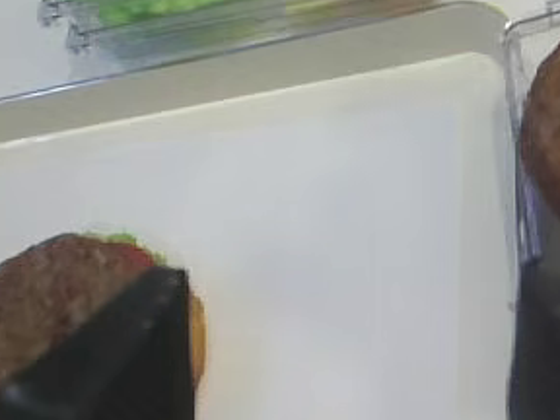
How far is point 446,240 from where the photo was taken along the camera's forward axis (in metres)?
0.38

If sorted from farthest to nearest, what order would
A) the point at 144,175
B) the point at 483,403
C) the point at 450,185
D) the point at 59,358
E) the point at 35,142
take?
the point at 35,142 > the point at 144,175 > the point at 450,185 > the point at 483,403 > the point at 59,358

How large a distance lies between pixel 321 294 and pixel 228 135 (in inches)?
4.17

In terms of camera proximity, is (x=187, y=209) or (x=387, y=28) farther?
(x=187, y=209)

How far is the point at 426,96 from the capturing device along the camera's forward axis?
0.42m

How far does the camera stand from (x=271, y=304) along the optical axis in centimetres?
40.8

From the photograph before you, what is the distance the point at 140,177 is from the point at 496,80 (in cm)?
18.2

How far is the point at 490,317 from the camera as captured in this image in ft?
1.18

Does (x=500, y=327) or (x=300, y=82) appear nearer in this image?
(x=500, y=327)

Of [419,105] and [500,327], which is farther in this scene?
[419,105]

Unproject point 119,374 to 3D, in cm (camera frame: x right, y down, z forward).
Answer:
(-1.5, 1.5, 9.2)

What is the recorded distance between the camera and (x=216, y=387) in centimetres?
40.1

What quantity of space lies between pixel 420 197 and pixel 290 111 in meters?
0.09

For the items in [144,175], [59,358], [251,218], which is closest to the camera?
[59,358]

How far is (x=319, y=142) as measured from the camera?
436 mm

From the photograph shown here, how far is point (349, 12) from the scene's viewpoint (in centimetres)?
43.1

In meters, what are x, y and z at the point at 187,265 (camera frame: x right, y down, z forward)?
(-0.042, 0.025, 0.438)

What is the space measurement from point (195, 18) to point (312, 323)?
0.16 metres

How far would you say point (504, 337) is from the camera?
1.163 feet

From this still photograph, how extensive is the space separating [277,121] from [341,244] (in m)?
0.08

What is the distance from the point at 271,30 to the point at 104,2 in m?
0.08

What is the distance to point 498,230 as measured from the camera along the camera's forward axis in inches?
14.76

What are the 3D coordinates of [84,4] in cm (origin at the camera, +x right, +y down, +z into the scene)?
(-9.4, -9.9, 46.1)
